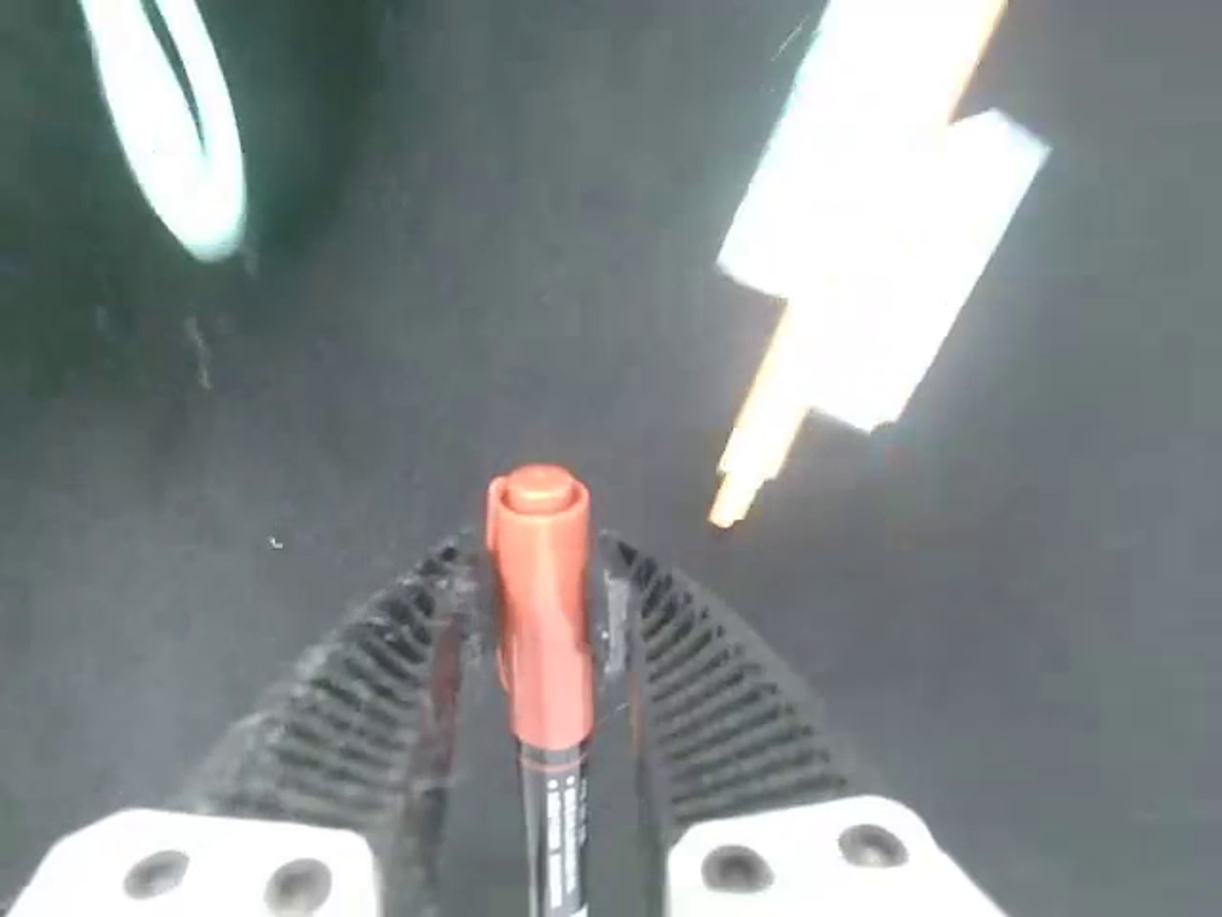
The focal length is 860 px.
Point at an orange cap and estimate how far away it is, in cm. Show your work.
Pixel: (537, 505)
Edges: (502, 608), (582, 606)
Size in the image = √((582 − 502)² + (608 − 606)²) = 80 px
True size ≈ 1.1 cm
Depth = focal length × true size / size in the image = 860 × 1.1 / 80 = 11.8 cm
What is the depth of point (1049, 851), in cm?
22.7
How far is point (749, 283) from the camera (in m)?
0.185
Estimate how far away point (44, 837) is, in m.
0.184
